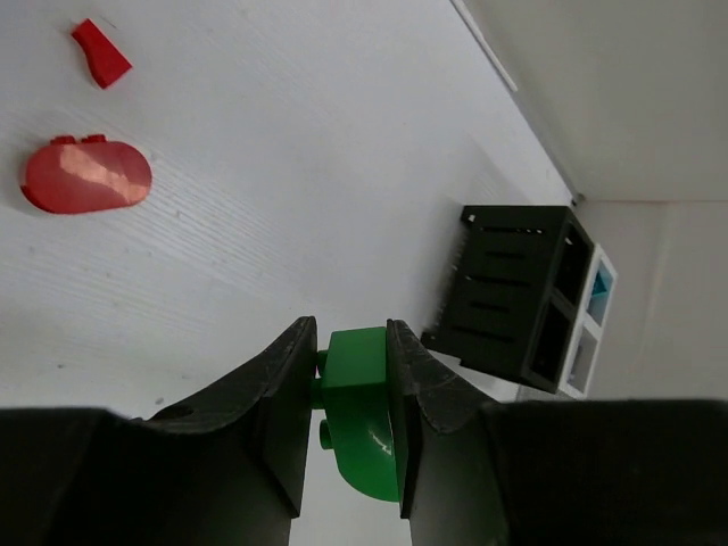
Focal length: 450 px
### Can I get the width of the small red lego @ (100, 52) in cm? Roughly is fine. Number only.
2

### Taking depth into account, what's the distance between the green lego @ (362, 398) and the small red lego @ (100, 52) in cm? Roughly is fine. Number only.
26

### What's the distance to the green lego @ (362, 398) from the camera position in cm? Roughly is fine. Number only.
13

